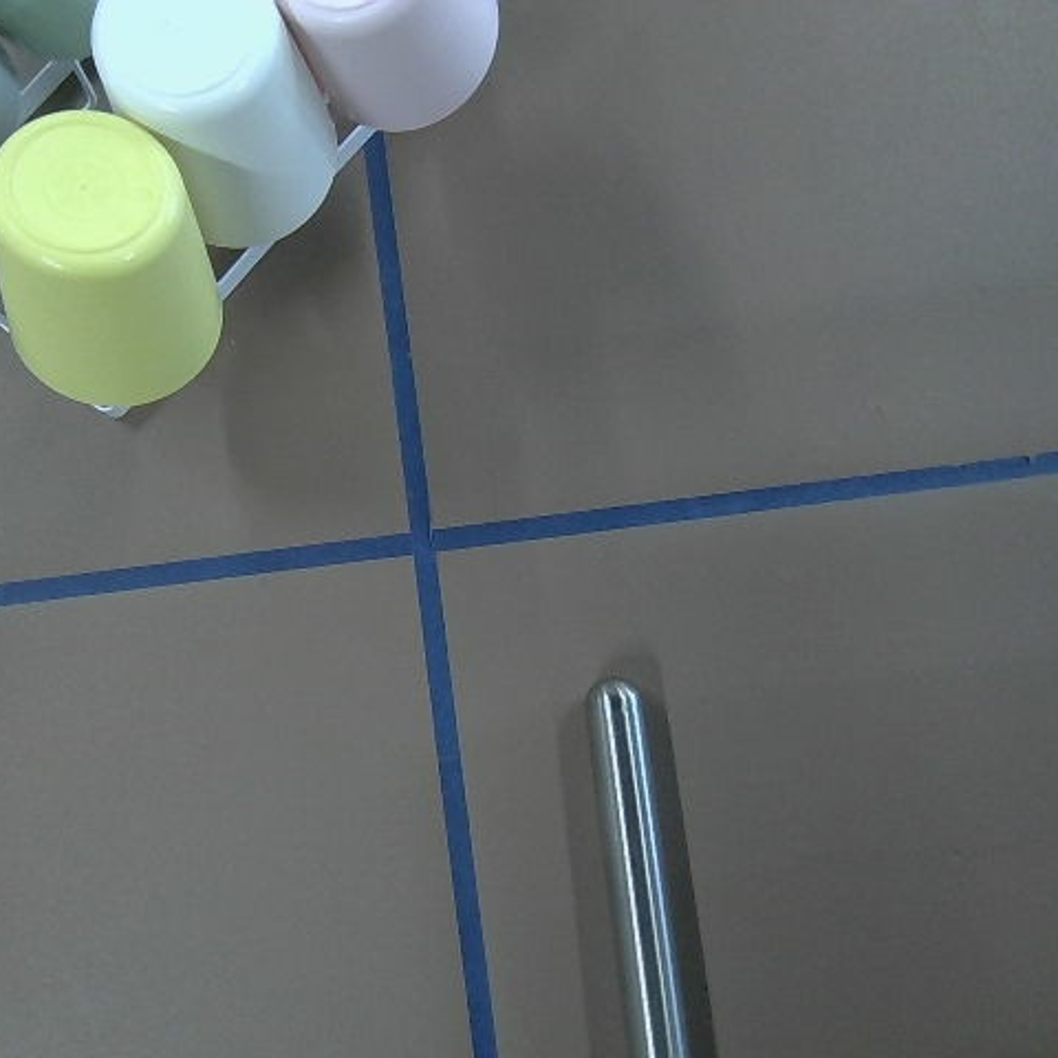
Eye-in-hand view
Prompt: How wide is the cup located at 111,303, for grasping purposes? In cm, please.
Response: Looks like 6.2 cm.

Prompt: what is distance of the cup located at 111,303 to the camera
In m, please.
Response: Roughly 0.315 m from the viewpoint.

